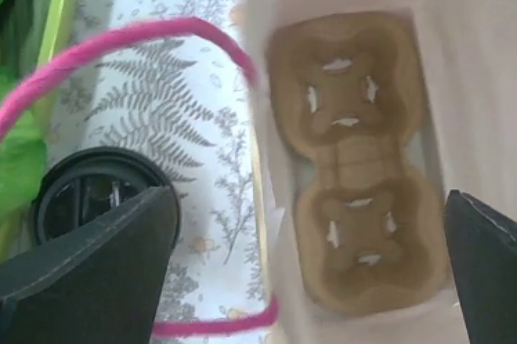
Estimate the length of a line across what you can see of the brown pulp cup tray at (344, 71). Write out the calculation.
Real span ≈ 21.4 cm
Edge pixels: (334, 15), (384, 309)
Span in the image = √((384 − 334)² + (309 − 15)²) = 298 px
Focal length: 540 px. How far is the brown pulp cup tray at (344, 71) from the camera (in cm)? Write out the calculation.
Depth = focal length × real span ÷ span in the image = 540 × 21.4 ÷ 298 = 38.8 cm
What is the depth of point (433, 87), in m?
0.377
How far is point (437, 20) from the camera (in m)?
0.352
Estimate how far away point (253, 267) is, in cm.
42.5
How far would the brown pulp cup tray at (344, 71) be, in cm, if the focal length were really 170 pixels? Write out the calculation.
Depth = focal length × real span ÷ span in the image = 170 × 21.4 ÷ 298 = 12.2 cm
